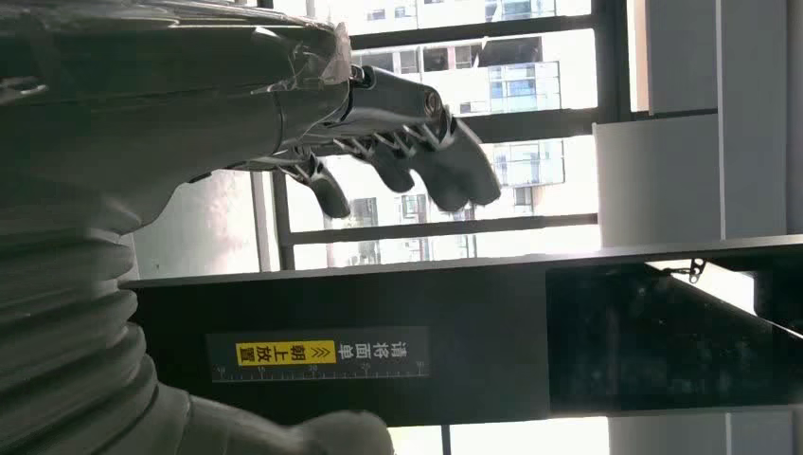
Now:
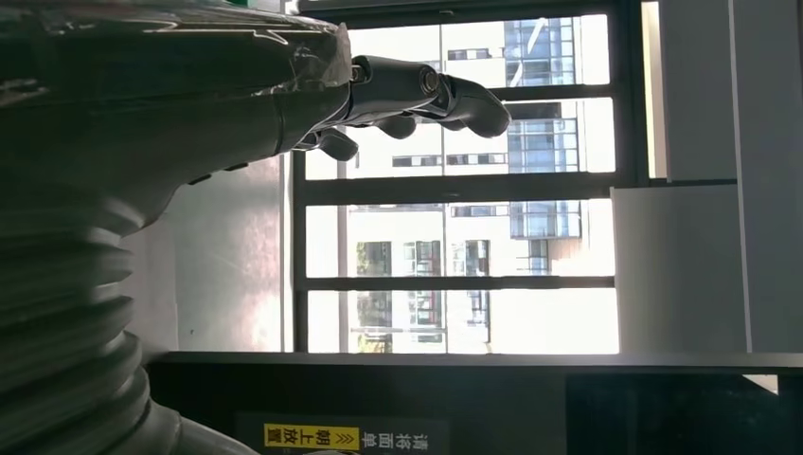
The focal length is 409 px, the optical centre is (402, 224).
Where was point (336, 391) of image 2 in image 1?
[310, 305]
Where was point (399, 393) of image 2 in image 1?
[375, 303]
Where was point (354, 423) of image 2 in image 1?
[330, 336]
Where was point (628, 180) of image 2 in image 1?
[610, 115]
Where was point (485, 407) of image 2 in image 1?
[464, 310]
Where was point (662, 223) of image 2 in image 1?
[644, 156]
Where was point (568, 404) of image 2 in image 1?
[549, 300]
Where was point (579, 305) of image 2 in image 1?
[564, 244]
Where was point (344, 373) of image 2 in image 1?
[317, 287]
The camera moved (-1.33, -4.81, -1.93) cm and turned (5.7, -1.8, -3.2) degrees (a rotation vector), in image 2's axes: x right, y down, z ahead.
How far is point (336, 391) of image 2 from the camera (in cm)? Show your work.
In image 1: (310, 305)
Lens distortion: small
With the camera's turn undone = (310, 305) rotated by (-5.7, 1.8, 3.2) degrees = (316, 342)
Shift in y = 342 − 391 = -49 px
Pixels from centre = 342 − 224 = 118 px
Depth = (focal length × move down − pixels from centre × move ahead) / shift = (409 × (-4.81) − 118 × (-1.93)) / (-49) = (-1967.29 − (-227.74)) / (-49) = -1739.55 / (-49) = 35.5 cm
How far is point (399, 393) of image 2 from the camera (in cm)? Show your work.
In image 1: (375, 303)
Lens distortion: small
With the camera's turn undone = (375, 303) rotated by (-5.7, 1.8, 3.2) degrees = (382, 345)
Shift in y = 345 − 393 = -48 px
Pixels from centre = 345 − 224 = 121 px
Depth = (focal length × move down − pixels from centre × move ahead) / shift = (409 × (-4.81) − 121 × (-1.93)) / (-48) = (-1967.29 − (-233.53)) / (-48) = -1733.76 / (-48) = 36.1 cm
